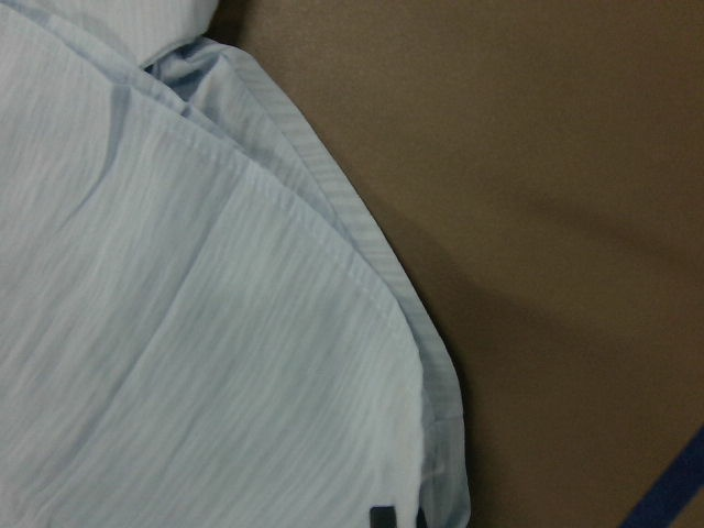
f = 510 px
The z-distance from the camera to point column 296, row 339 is 17.7 cm.
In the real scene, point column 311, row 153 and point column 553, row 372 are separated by 10.8 cm, point to point.
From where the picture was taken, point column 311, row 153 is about 18.0 cm away.
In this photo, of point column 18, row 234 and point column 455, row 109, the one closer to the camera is point column 455, row 109.
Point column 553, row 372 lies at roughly 15.6 cm from the camera.
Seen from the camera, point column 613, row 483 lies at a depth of 15.1 cm.
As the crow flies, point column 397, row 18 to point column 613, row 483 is 16.3 cm.
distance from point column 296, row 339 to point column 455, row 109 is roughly 9.4 cm
